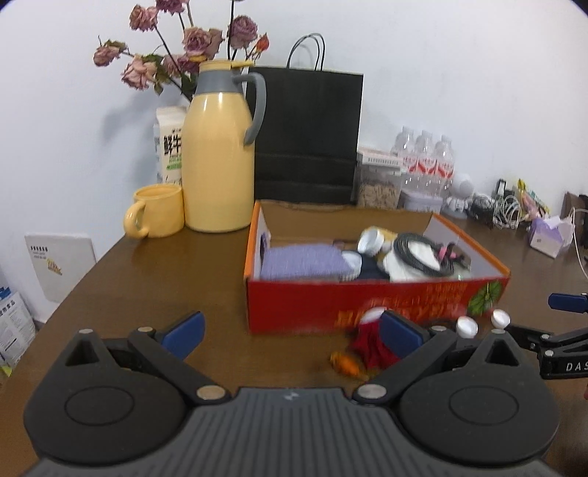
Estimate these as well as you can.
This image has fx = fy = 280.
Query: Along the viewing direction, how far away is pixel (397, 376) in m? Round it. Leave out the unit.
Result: 0.07
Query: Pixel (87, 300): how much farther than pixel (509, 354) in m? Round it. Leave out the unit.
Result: 0.22
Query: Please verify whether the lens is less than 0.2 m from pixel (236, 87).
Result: no
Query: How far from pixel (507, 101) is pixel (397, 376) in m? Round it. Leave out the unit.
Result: 1.02
